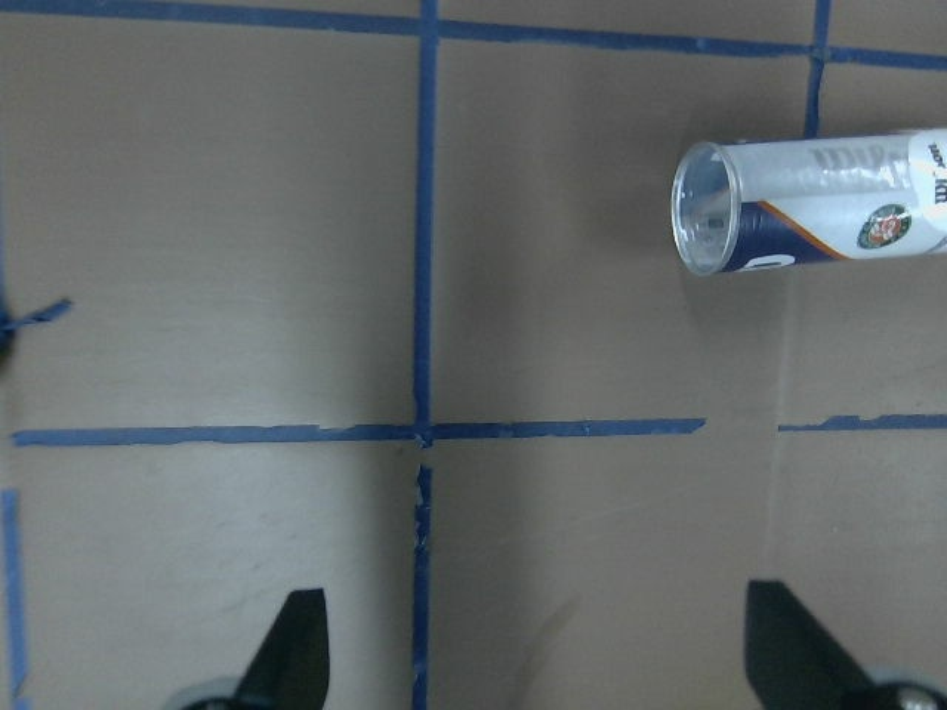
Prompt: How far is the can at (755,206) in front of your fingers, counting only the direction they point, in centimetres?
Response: 19.6cm ahead.

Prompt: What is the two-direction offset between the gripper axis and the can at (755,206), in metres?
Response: Move the gripper 0.127m right and 0.114m up.

